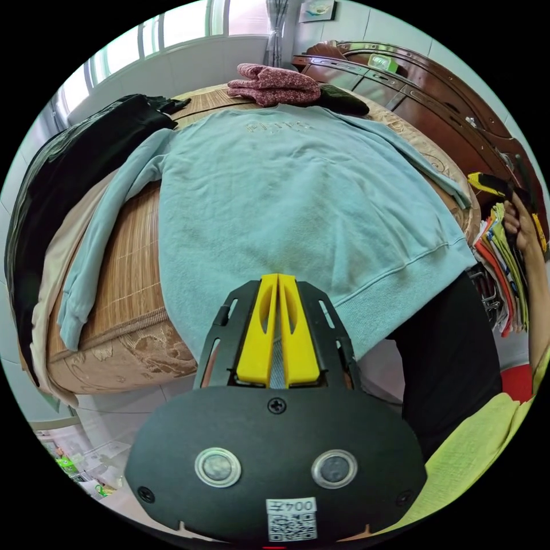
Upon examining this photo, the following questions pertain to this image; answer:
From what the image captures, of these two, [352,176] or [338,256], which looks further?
[352,176]

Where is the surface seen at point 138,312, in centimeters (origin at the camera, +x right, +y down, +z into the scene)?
(-18.8, 5.0, 17.1)

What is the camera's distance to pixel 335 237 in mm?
214

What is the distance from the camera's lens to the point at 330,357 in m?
0.066

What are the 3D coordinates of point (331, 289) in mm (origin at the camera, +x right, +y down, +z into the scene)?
(73, 19, 199)

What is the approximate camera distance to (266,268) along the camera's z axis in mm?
194

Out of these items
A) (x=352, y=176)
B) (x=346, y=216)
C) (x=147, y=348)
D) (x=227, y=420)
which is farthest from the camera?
(x=352, y=176)

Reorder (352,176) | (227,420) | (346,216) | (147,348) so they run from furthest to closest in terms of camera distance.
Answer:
1. (352,176)
2. (346,216)
3. (147,348)
4. (227,420)

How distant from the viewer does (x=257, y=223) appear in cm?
22.2

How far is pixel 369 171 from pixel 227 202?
0.334 meters

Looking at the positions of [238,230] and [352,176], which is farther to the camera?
[352,176]

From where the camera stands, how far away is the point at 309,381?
0.060 metres

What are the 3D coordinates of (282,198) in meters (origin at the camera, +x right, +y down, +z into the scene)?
(0.012, -0.123, 0.242)

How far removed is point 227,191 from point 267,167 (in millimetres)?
100

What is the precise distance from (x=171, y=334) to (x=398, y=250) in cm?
35.6

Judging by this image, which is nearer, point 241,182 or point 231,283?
point 231,283

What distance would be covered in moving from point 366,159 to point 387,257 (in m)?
0.316

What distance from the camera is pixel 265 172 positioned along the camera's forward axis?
269mm

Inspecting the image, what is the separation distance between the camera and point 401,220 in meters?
0.235

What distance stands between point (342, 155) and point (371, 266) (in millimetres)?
306

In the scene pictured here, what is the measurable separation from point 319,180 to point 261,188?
10.7cm

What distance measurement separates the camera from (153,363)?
0.591 ft

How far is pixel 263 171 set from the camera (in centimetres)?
27.0
